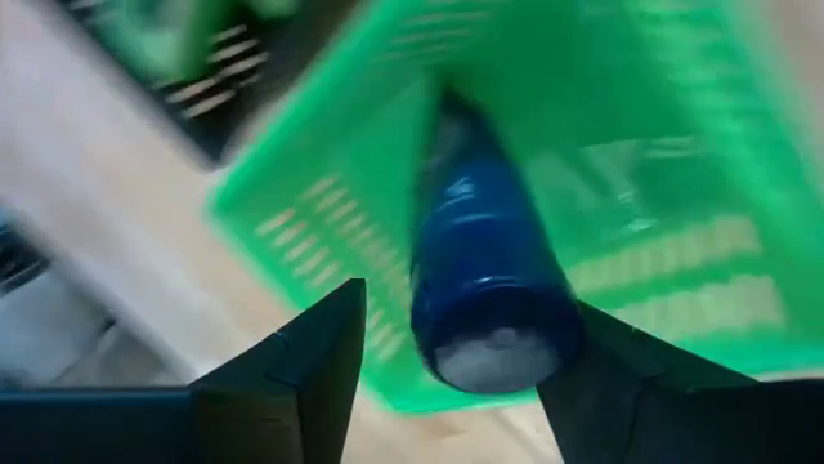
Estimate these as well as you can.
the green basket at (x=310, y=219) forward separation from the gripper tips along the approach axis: 2.7in
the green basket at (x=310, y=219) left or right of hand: left
